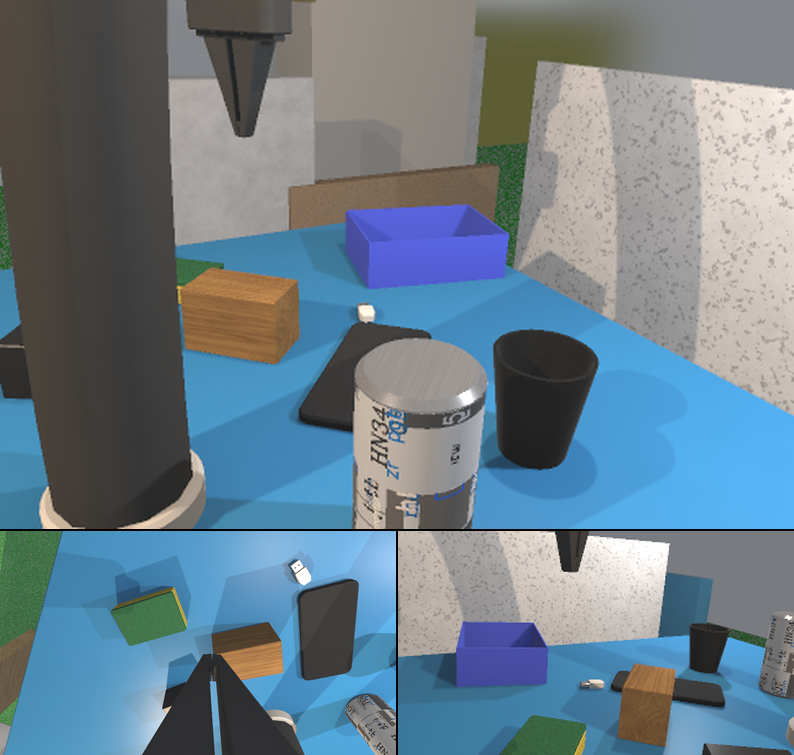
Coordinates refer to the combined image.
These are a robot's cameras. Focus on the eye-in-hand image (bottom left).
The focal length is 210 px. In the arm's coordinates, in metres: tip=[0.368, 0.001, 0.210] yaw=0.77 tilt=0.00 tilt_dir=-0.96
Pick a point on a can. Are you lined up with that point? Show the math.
Can: at (374, 723)
Where the gripper would land: (206, 592)
Error right in the image ≈ 0.275 m
Error up in the image ≈ -0.189 m
Image right, in the arm's axes = (cos(yaw), sin(yaw)) = (cos(0.77), sin(0.77)) = (0.718, 0.696)
Image up, in the arm's axes = (-sin(yaw), cos(yaw)) = (-0.696, 0.718)
Move = error right × image right + error up × image up = 0.275 × (0.718, 0.696) + (-0.189) × (-0.696, 0.718) = (0.329, 0.056) m
Target = tip + move = (0.368, 0.001) + (0.329, 0.056) = (0.697, 0.057) m
Length of the move = √(0.329² + 0.056²) = 0.334 m
Lined up (within 0.02 m)? 0.334 ≥ 0.02, so no
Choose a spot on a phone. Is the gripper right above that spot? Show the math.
Phone: at (327, 629)
Where the gripper would land: (206, 592)
Error right in the image ≈ 0.180 m
Error up in the image ≈ -0.048 m
Image right, in the arm's axes = (cos(yaw), sin(yaw)) = (cos(0.77), sin(0.77)) = (0.718, 0.696)
Image up, in the arm's axes = (-sin(yaw), cos(yaw)) = (-0.696, 0.718)
Move = error right × image right + error up × image up = 0.180 × (0.718, 0.696) + (-0.048) × (-0.696, 0.718) = (0.163, 0.091) m
Target = tip + move = (0.368, 0.001) + (0.163, 0.091) = (0.531, 0.092) m
Length of the move = √(0.163² + 0.091²) = 0.187 m
Lined up (within 0.02 m)? 0.187 ≥ 0.02, so no
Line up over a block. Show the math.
Block: at (250, 650)
Where the gripper would land: (206, 592)
Error right in the image ≈ 0.058 m
Error up in the image ≈ -0.058 m
Image right, in the arm's axes = (cos(yaw), sin(yaw)) = (cos(0.77), sin(0.77)) = (0.718, 0.696)
Image up, in the arm's axes = (-sin(yaw), cos(yaw)) = (-0.696, 0.718)
Move = error right × image right + error up × image up = 0.058 × (0.718, 0.696) + (-0.058) × (-0.696, 0.718) = (0.082, -0.001) m
Target = tip + move = (0.368, 0.001) + (0.082, -0.001) = (0.450, 0.000) m
Length of the move = √(0.082² + (-0.001)²) = 0.082 m
Lined up before moving (within 0.02 m)? 0.082 ≥ 0.02, so no
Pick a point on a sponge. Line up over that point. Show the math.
Sponge: at (150, 617)
Where the gripper would land: (206, 592)
Error right in the image ≈ -0.075 m
Error up in the image ≈ -0.028 m
Image right, in the arm's axes = (cos(yaw), sin(yaw)) = (cos(0.77), sin(0.77)) = (0.718, 0.696)
Image up, in the arm's axes = (-sin(yaw), cos(yaw)) = (-0.696, 0.718)
Move = error right × image right + error up × image up = -0.075 × (0.718, 0.696) + (-0.028) × (-0.696, 0.718) = (-0.034, -0.072) m
Target = tip + move = (0.368, 0.001) + (-0.034, -0.072) = (0.334, -0.071) m
Length of the move = √((-0.034)² + (-0.072)²) = 0.080 m
Lined up before moving (within 0.02 m)? 0.080 ≥ 0.02, so no
